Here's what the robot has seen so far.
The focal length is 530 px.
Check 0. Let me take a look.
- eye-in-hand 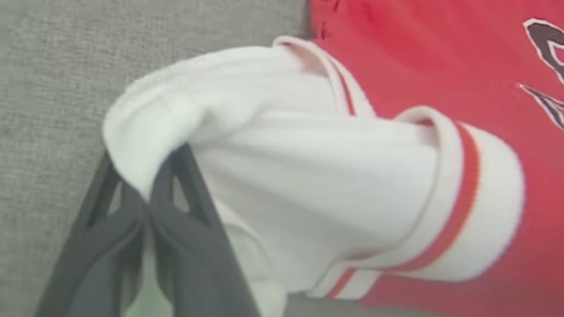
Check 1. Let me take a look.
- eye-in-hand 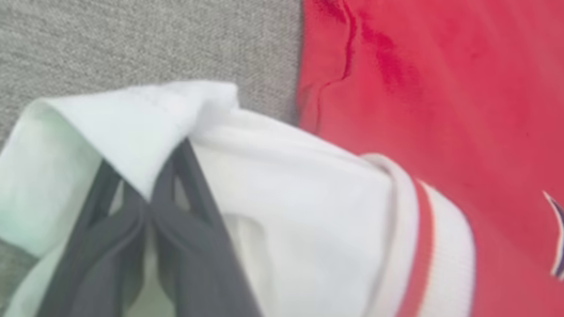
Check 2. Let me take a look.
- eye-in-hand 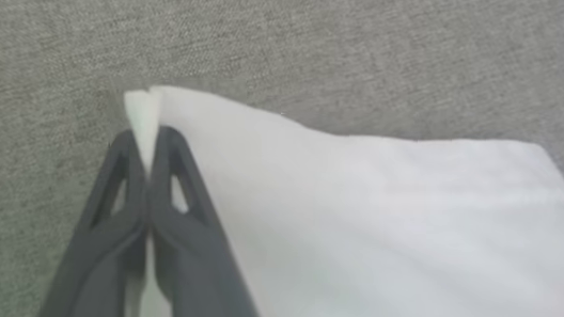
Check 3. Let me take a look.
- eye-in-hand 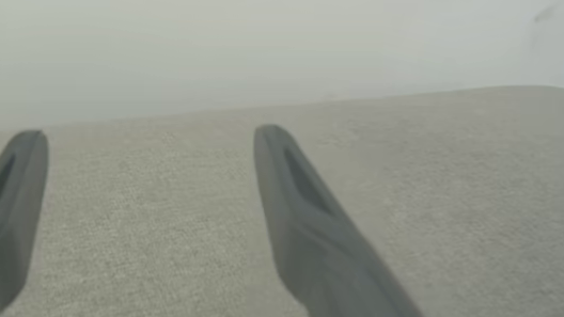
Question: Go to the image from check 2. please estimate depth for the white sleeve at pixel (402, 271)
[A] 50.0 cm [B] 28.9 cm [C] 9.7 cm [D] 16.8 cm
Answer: D

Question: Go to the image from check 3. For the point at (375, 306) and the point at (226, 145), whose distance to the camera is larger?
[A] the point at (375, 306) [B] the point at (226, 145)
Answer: B

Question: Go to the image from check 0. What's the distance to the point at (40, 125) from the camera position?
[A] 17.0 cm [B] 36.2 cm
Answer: A

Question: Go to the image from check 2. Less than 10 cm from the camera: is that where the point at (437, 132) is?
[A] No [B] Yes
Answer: A

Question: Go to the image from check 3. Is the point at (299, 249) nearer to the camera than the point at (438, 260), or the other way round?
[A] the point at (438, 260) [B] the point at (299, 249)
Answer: B

